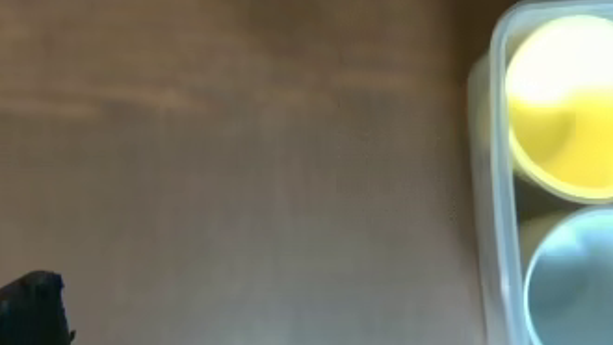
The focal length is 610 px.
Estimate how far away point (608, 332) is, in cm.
27.3
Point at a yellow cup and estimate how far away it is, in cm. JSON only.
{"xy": [587, 88], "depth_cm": 29.2}
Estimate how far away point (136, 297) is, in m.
0.327
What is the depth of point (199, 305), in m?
0.329
